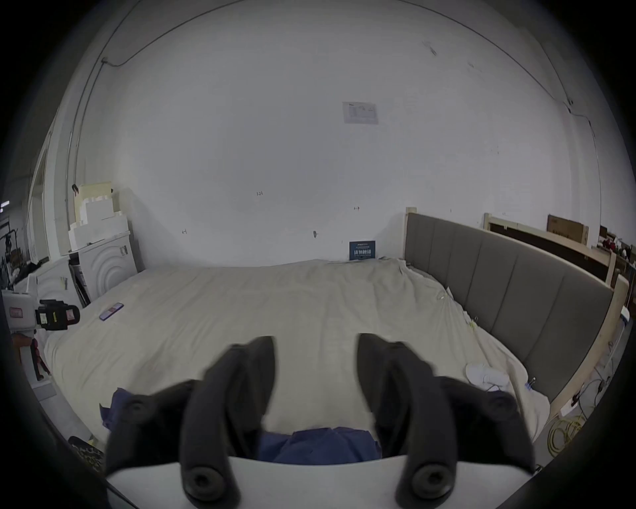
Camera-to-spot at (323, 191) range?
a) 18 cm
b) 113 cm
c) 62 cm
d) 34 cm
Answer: b)
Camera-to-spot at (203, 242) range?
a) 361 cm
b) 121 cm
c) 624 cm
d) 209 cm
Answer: b)
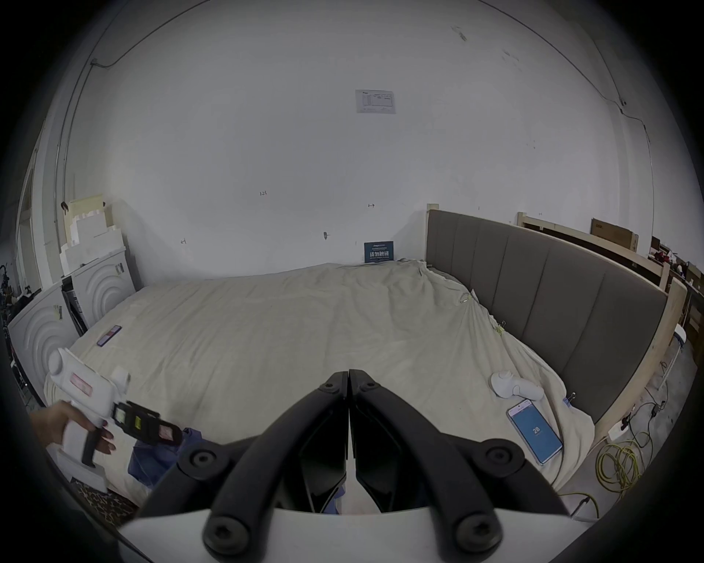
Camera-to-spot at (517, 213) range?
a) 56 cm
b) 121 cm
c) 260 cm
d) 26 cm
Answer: b)
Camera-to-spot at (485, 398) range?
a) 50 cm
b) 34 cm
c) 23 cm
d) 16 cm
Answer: b)
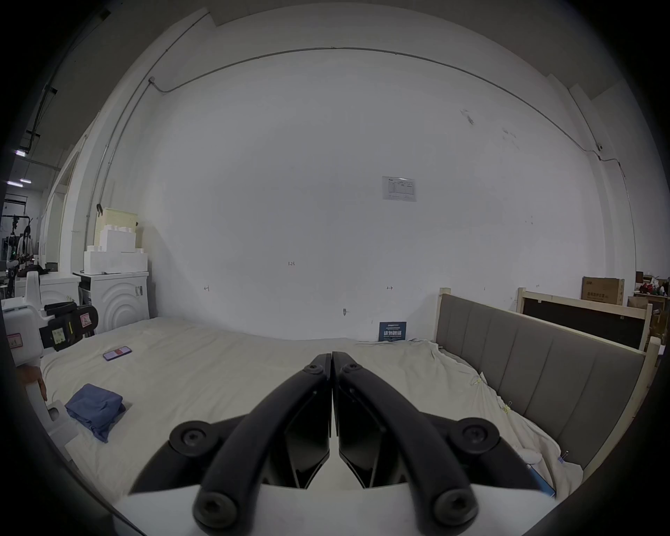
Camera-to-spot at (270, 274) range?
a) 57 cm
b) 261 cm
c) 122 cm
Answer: c)
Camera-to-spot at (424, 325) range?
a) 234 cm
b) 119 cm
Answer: b)
